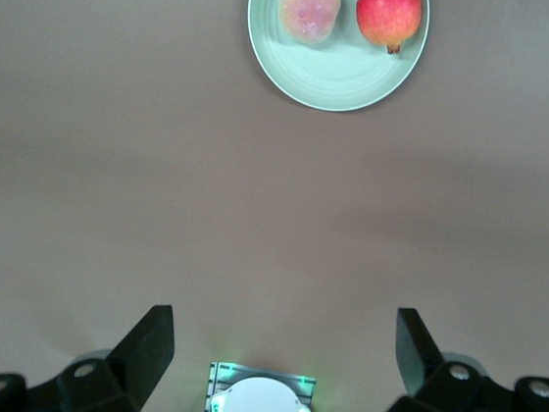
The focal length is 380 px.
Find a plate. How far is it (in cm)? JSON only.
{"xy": [344, 73], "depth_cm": 50.8}
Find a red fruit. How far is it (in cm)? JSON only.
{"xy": [387, 4], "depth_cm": 41.5}
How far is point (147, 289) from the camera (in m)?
0.64
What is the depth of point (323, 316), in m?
0.64
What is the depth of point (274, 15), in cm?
48.5
